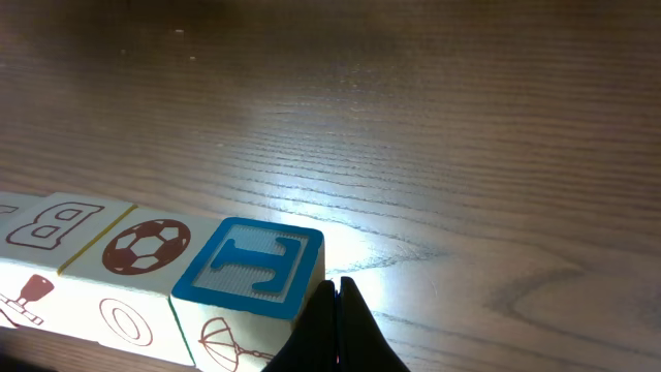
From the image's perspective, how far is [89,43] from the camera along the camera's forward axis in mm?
225

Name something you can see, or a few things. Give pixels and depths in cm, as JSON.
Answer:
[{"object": "red-brown football", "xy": [145, 248], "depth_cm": 10.0}]

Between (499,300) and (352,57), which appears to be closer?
(352,57)

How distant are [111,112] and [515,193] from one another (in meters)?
0.278

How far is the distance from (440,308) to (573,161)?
127mm

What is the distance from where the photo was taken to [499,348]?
0.783 ft

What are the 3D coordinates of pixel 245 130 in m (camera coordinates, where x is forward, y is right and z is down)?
(0.223, -0.055, -0.036)

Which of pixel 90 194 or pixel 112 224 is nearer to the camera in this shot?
pixel 112 224

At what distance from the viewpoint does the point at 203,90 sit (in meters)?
0.220

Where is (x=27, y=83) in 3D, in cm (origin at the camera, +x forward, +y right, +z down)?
(24.1, -21.8, -7.4)

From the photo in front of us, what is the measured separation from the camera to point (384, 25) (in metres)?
0.191

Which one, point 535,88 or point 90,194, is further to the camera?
point 90,194

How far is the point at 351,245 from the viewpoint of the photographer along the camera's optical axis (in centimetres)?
23.4

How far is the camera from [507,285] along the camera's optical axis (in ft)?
0.733

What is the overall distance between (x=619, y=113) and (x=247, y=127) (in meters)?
0.218

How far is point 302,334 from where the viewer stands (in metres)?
0.066

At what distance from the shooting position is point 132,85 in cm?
22.8

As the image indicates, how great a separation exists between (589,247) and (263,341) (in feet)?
0.714
